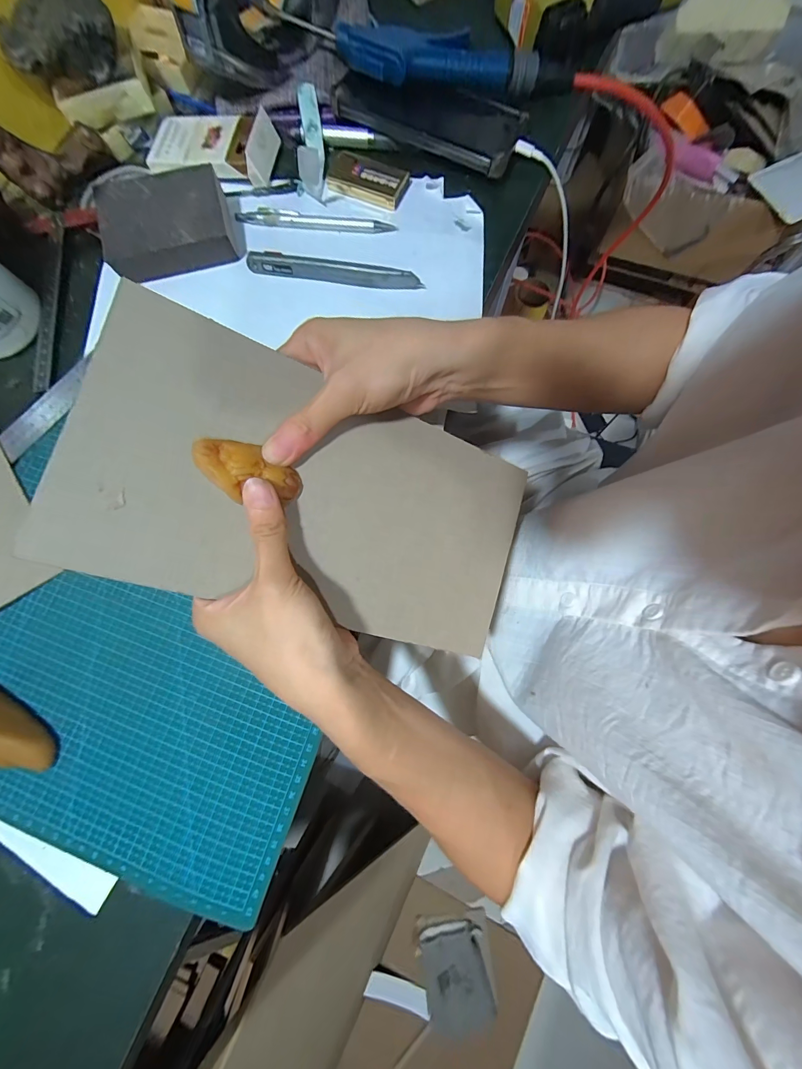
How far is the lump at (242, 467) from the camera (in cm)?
19.9
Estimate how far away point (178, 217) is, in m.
0.281
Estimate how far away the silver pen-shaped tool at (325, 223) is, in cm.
31.6
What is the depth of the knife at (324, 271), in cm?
29.7
